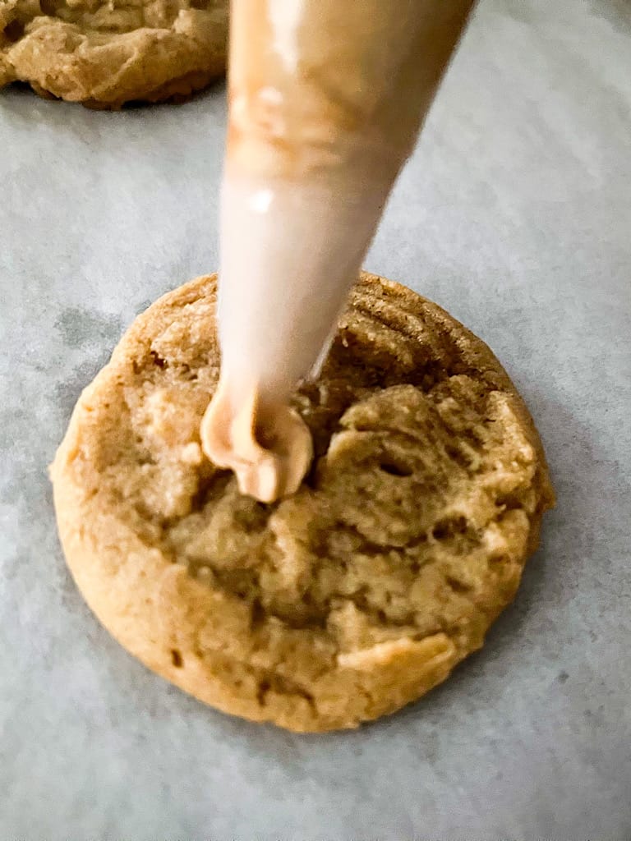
Question: Let's figure out how wide the round cookie seen at (324, 546) is.
1: 17.7 centimetres 2: 8.3 centimetres 3: 3.9 centimetres 4: 37.9 centimetres
Answer: 2

